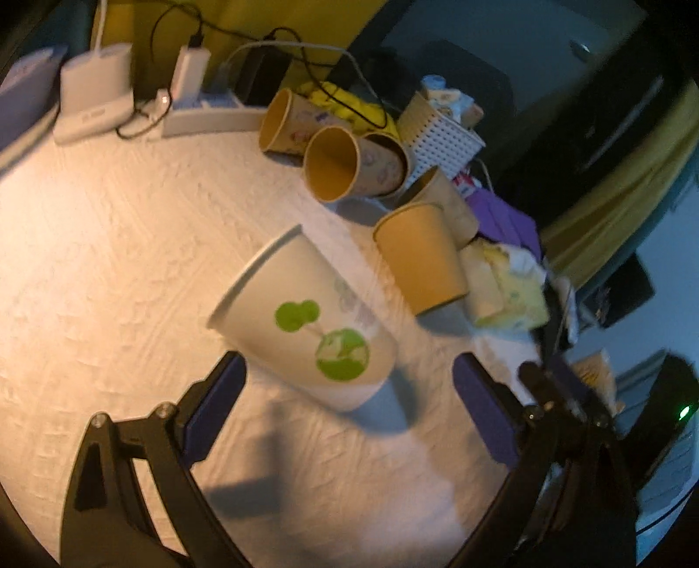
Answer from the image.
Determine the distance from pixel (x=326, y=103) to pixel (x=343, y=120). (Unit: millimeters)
Around 35 mm, point to point.
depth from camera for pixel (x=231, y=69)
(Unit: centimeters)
Pixel (x=231, y=69) sits about 20.9 cm away.
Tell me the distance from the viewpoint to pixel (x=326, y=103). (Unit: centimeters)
25.8 cm or so.
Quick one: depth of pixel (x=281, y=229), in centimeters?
Pixel (x=281, y=229) sits about 20.6 cm away.
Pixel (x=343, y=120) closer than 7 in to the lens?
No
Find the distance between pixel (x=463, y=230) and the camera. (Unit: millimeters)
Looks like 275 mm.
